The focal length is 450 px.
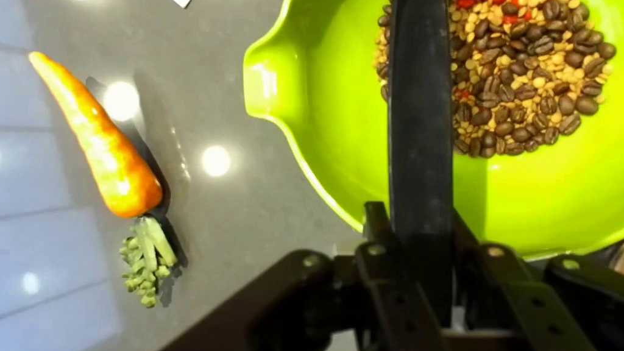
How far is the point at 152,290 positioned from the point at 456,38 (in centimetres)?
28.7

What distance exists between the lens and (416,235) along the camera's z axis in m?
0.14

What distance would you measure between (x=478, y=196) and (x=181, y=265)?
0.24 metres

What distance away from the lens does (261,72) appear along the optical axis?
9.54 inches

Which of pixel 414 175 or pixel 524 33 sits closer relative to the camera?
pixel 414 175

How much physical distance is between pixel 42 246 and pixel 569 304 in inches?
18.21

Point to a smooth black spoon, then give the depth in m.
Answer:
[421, 114], 0.140 m

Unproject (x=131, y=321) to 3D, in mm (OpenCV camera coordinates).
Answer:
(-159, 129, 400)

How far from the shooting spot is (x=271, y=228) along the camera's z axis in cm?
33.7

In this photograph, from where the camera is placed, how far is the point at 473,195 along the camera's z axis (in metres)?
0.26

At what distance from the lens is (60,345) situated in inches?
17.33

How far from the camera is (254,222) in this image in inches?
13.49

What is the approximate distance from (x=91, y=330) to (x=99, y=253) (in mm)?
75

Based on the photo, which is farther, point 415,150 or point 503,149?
point 503,149

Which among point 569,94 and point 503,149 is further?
point 503,149

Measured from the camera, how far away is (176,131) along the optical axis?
366 millimetres

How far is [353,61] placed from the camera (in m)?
0.27

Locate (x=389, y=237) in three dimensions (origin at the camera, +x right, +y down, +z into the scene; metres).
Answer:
(0.024, 0.019, 0.136)
